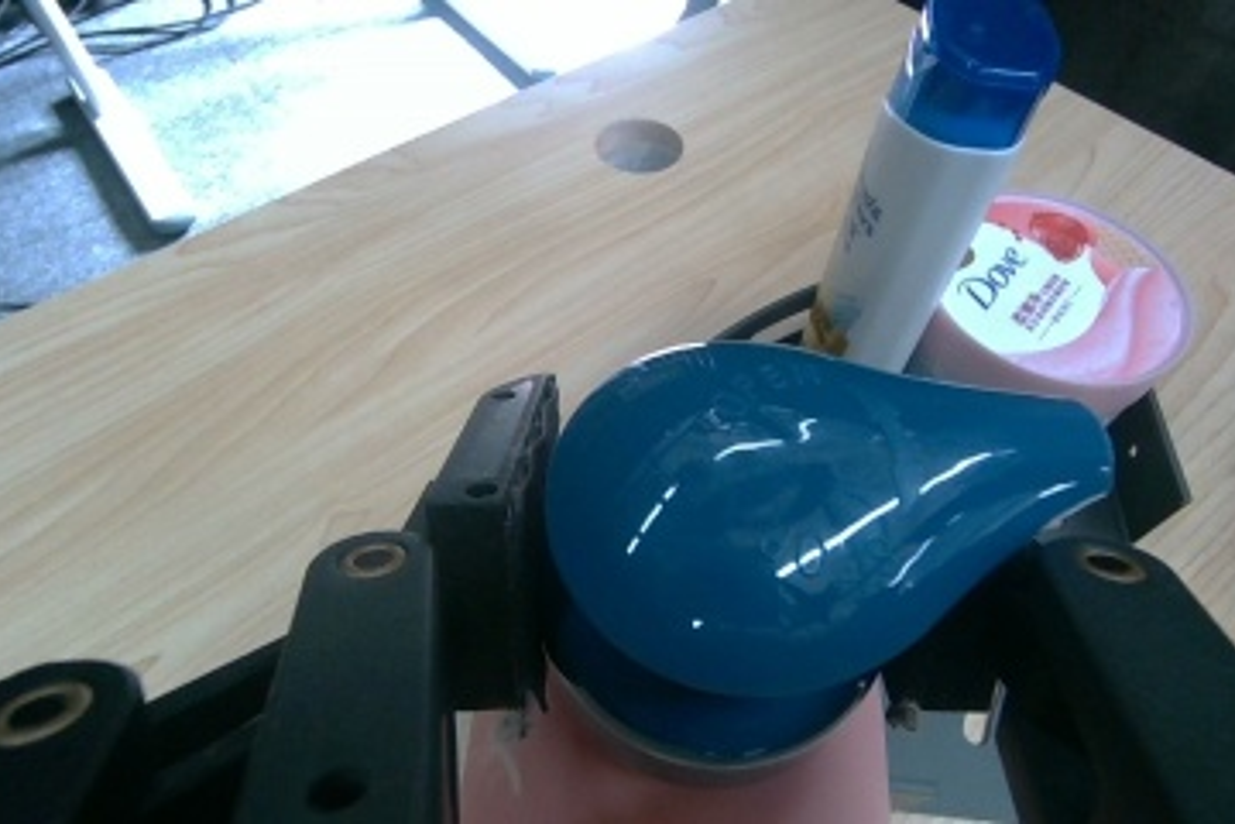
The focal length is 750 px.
The width across the glossy blue teardrop cap located at (811, 499) works out to 0.045 m.
For the glossy blue teardrop cap located at (811, 499) versus the pink Dove jar located at (1068, 300), the deeper object is the pink Dove jar.
The pink Dove jar located at (1068, 300) lies at a distance from the glossy blue teardrop cap located at (811, 499) of about 0.240 m.
